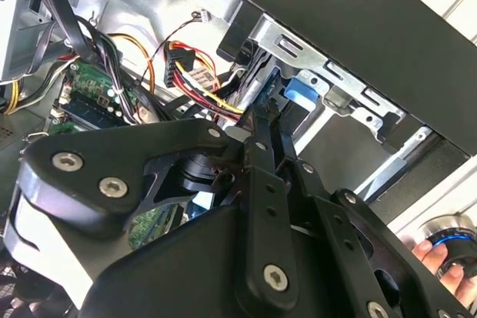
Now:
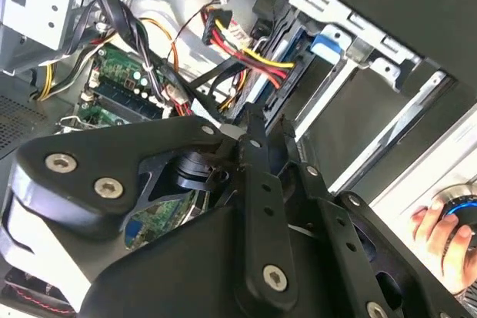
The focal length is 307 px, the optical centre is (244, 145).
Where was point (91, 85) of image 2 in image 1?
[61, 102]
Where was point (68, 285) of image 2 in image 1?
on the gripper
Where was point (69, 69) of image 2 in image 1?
[40, 82]
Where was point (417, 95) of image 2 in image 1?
[401, 150]
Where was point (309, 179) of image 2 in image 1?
on the gripper
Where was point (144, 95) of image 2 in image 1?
[118, 113]
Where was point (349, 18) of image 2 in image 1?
[326, 66]
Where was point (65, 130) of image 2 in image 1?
hidden
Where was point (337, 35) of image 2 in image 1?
[314, 80]
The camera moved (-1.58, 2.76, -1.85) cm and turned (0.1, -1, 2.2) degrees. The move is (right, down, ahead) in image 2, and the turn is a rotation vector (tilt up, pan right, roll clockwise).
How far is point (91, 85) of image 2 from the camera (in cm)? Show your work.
Match in image 1: (61, 102)
Lens distortion: small
Without the rotation = (61, 102) rotated by (-0.1, 1, -2.2) degrees = (67, 110)
Shift in y = 110 − 85 = 25 px
Pixels from centre = 110 − 145 = -35 px
Depth = (focal length × move down − pixels from centre × move ahead) / shift = (307 × 2.76 − (-35) × (-1.85)) / 25 = (847.32 − 64.75) / 25 = 782.57 / 25 = 31.3 cm
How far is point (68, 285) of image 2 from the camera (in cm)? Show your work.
Match in image 1: it moves with the camera, so can't triangulate
Depth ≈ 6.3 cm
